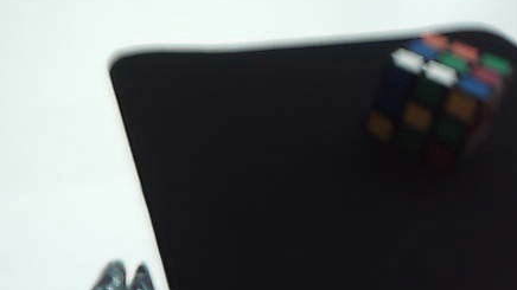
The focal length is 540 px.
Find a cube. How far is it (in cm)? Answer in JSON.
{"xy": [440, 91], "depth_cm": 31.4}
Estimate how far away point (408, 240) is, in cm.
28.3
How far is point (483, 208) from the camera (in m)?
0.306
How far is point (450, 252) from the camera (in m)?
0.278
